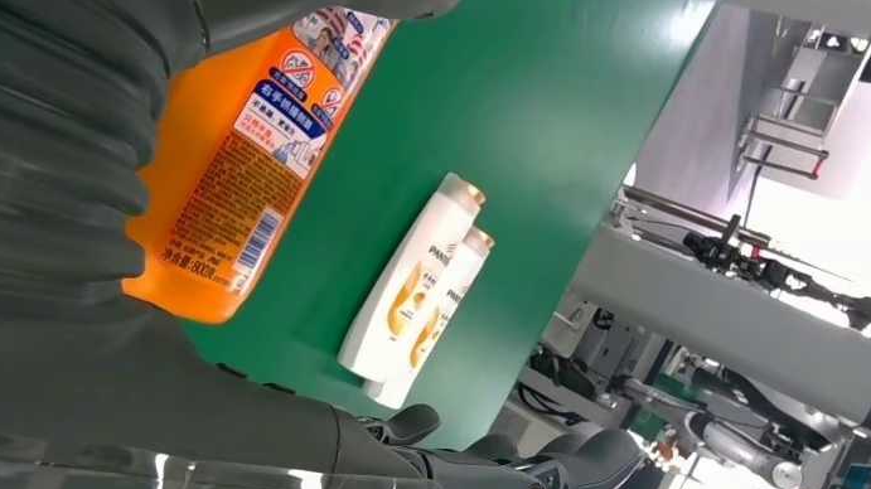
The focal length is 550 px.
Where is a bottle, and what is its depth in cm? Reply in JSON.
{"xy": [398, 298], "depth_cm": 46.6}
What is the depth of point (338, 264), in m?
0.425
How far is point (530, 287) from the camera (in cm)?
77.1
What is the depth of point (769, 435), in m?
1.733
